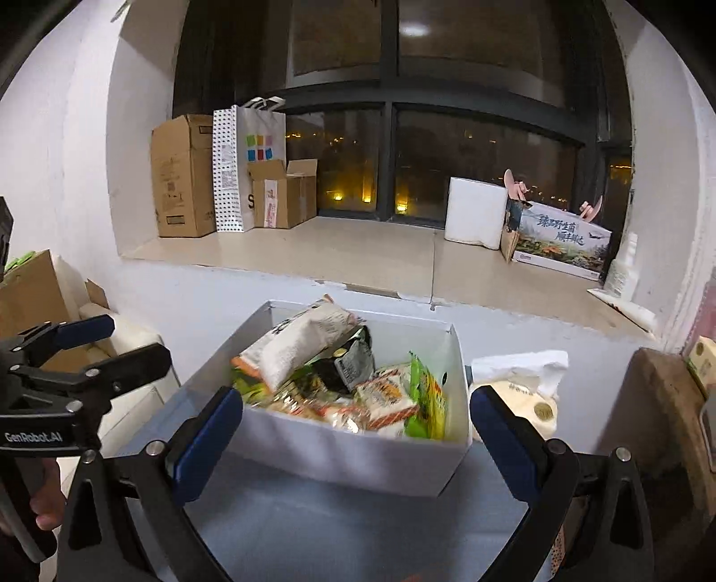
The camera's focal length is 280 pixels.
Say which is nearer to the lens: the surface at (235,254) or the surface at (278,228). The surface at (235,254).
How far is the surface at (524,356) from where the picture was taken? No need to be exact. Around 0.28 m.
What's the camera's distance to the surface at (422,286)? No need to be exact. Around 0.46 m.
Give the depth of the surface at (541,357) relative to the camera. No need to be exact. Around 0.27 m.
